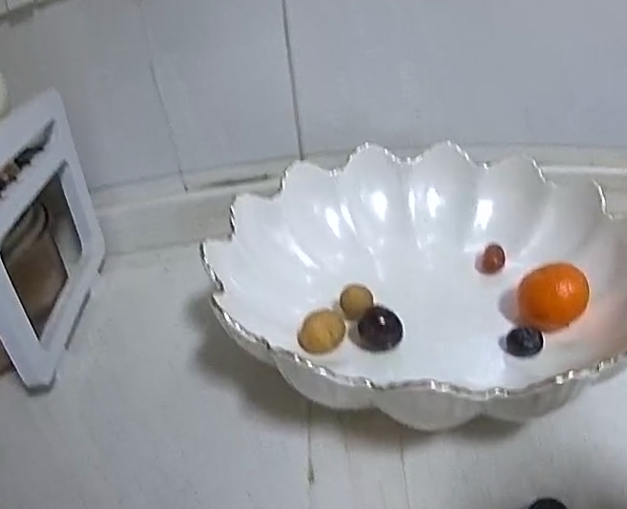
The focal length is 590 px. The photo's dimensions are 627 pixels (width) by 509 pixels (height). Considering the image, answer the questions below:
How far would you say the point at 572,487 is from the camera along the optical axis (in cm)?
26.0

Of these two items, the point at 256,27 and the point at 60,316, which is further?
the point at 256,27

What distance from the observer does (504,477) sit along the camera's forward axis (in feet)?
0.891

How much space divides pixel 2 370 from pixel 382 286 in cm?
28.9

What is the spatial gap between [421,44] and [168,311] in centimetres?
28.7

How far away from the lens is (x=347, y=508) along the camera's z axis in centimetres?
26.8

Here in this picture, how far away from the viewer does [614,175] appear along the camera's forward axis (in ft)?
1.584

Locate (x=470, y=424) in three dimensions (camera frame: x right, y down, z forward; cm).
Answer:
(8.7, 9.2, 30.5)

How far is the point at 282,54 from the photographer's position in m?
0.453

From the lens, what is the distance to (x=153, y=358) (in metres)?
0.388

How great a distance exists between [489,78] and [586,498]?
1.112 ft

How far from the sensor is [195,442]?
0.318 m

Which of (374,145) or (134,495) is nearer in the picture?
(134,495)

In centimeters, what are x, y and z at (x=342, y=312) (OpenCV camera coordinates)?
(1.9, 3.8, 38.6)

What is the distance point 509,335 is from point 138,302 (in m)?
0.279

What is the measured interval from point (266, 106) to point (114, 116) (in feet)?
0.420

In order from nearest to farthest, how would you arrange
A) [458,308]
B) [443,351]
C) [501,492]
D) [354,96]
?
[501,492] < [443,351] < [458,308] < [354,96]

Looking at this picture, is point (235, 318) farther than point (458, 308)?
No

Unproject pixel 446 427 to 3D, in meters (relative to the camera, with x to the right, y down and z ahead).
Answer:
(0.066, 0.085, 0.276)

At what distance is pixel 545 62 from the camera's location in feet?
1.471

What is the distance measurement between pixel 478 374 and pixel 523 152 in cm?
24.8

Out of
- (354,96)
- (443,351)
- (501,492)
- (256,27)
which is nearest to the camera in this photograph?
(501,492)

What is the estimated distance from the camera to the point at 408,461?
0.946 ft
